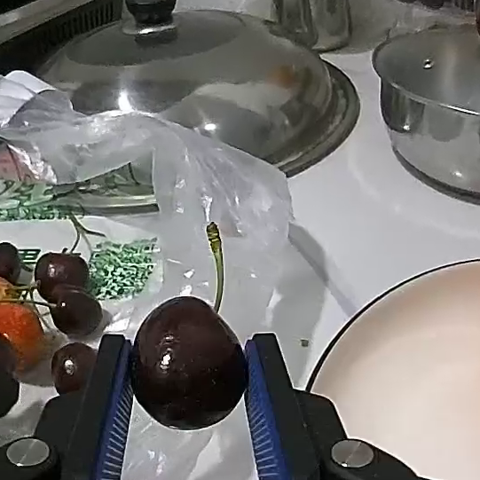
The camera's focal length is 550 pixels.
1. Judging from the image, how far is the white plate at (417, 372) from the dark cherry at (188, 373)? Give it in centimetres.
They're about 13.8 centimetres apart.
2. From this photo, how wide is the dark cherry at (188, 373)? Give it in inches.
I'd estimate 1.0 inches.
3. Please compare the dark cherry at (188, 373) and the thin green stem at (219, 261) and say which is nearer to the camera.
Closer: the dark cherry
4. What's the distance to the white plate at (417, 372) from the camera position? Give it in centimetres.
About 20.2 centimetres from the camera.
